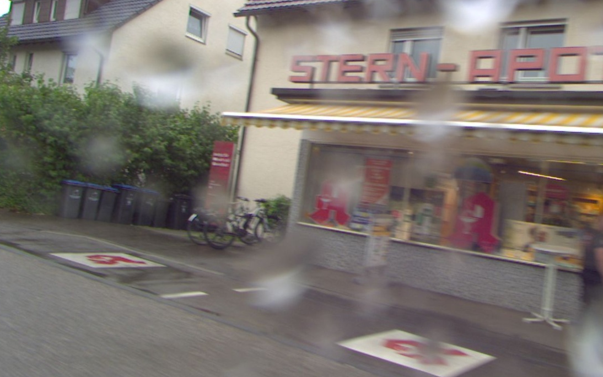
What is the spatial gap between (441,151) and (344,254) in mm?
2788

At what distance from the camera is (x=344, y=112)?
31.9 ft

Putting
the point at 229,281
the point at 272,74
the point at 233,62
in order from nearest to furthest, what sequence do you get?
the point at 229,281
the point at 272,74
the point at 233,62

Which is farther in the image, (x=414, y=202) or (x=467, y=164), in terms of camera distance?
(x=414, y=202)

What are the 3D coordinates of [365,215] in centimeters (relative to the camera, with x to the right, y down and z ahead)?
(129, 51, 1072)

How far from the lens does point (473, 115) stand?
8.18 m

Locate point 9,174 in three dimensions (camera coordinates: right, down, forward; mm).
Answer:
(-6814, -295, 14290)

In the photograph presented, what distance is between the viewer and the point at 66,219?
14.4 meters

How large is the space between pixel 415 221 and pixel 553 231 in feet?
8.53

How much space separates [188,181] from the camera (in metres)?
17.8

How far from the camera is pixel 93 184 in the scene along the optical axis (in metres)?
15.4

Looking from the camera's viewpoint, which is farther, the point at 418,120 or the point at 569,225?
the point at 569,225

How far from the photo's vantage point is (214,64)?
2387cm

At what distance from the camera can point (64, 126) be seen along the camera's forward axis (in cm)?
1459

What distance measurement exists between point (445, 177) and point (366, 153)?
1.89 meters

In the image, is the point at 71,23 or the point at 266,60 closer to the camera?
the point at 266,60

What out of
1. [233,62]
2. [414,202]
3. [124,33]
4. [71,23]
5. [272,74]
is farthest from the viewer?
[233,62]

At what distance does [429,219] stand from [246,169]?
6.91 m

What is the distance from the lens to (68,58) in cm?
2265

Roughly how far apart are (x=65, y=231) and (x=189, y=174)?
509cm

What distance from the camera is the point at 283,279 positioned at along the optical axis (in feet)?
30.0

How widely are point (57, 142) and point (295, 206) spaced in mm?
6659

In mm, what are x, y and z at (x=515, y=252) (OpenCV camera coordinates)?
(3578, 1029, 8661)
